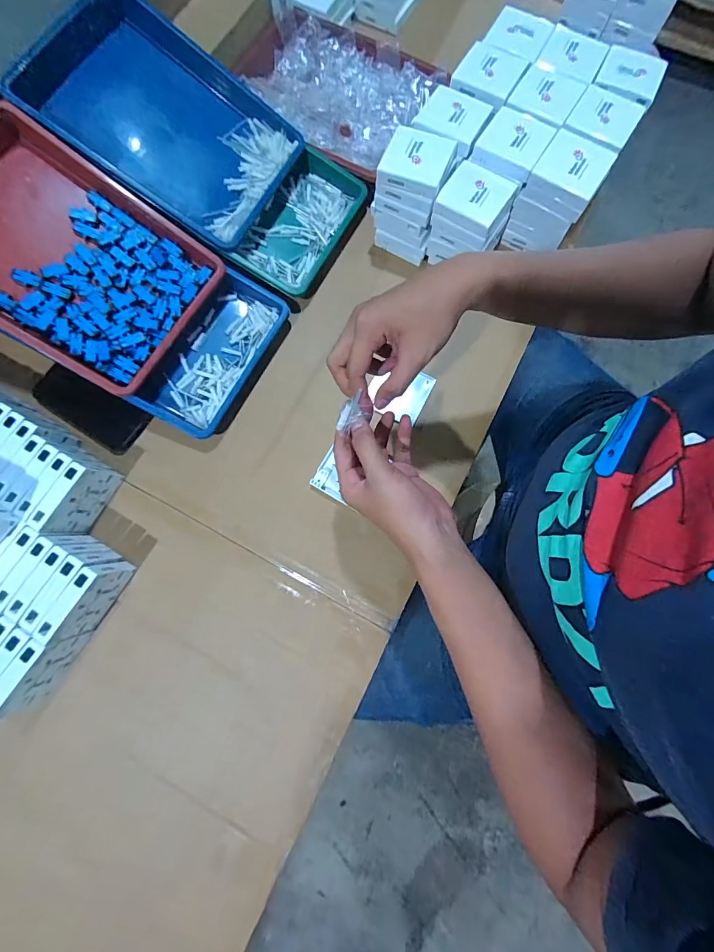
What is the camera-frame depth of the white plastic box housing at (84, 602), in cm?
47.1
